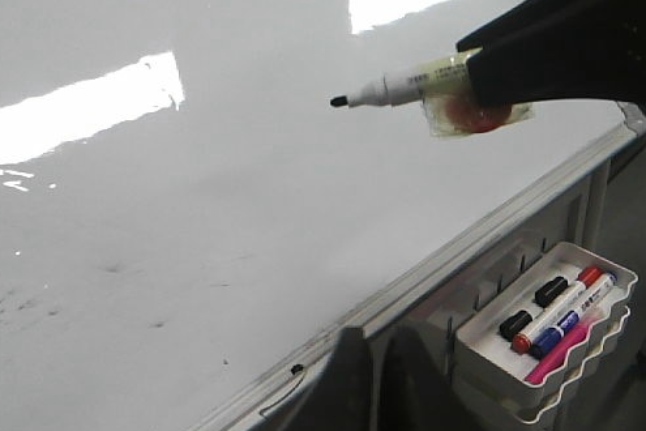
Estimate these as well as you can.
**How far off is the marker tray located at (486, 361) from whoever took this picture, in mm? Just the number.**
543

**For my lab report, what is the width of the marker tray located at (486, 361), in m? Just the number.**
0.096

